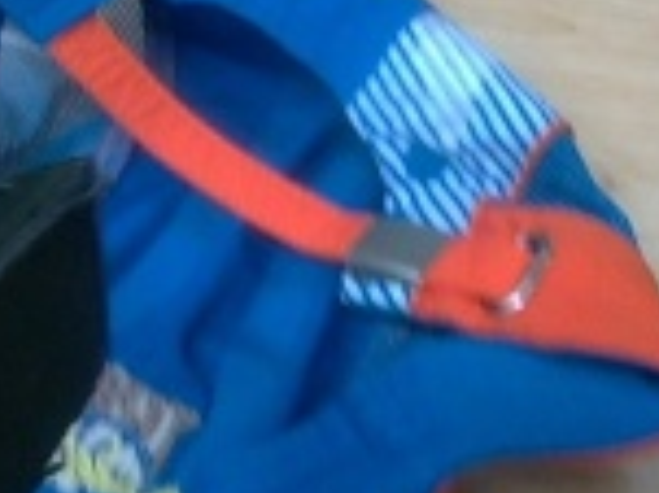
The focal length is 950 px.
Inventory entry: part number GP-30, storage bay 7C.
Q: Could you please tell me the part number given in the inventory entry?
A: The part number is GP-30.
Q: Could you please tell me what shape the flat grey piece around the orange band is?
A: The flat grey piece is roughly rectangular.
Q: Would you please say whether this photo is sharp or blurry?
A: The photo is rather blurry, with little fine detail.
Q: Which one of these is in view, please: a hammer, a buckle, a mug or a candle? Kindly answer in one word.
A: Buckle
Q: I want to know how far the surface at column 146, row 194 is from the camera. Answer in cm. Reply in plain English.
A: The surface at column 146, row 194 lies at roughly 24.3 centimetres from the camera.
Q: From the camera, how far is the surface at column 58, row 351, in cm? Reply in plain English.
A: The surface at column 58, row 351 is at a depth of 8.6 centimetres.
